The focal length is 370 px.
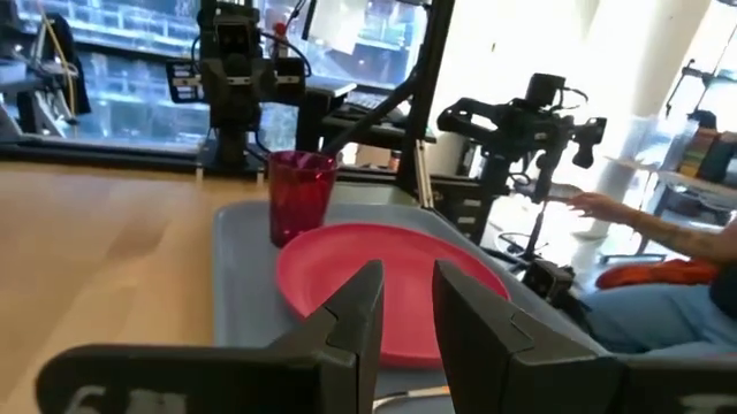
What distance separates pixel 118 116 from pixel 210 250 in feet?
9.650

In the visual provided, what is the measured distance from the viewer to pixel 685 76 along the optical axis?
300.4 cm

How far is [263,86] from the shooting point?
0.509 m

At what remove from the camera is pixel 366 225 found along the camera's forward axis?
483 mm

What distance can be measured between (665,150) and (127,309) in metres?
2.975

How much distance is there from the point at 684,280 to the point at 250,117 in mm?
956

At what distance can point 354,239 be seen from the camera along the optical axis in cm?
47.4

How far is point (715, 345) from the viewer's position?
2.264 ft

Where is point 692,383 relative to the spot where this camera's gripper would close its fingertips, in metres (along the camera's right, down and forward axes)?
(0.020, -0.003, -0.075)

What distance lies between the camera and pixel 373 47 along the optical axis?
322.5 centimetres

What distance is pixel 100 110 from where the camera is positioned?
2.684m

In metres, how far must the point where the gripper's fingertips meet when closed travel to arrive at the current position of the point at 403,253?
0.374

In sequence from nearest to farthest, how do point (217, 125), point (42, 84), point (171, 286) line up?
point (171, 286), point (217, 125), point (42, 84)

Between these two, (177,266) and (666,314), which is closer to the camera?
(177,266)

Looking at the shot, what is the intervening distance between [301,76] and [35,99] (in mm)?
1898

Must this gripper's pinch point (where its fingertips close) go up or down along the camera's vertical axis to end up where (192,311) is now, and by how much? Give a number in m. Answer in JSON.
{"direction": "down", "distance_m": 0.072}

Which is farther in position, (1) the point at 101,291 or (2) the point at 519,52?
(2) the point at 519,52

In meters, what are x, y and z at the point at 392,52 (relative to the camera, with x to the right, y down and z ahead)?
(0.178, -1.390, 3.271)

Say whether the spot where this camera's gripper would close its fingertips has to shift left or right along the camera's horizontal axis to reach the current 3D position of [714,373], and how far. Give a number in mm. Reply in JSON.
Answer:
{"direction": "right", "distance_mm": 21}

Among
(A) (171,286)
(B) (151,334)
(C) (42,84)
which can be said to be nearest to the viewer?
(B) (151,334)

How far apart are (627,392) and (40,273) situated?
1.512ft

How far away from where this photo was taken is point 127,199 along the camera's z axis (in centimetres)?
51.9

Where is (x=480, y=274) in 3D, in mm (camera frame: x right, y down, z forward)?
(125, 74, 429)

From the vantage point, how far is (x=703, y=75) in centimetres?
302.3

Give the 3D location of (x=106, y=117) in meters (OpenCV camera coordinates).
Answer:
(-1.949, -0.678, 2.708)

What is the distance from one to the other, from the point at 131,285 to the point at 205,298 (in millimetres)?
71

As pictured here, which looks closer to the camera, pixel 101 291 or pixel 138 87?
pixel 101 291
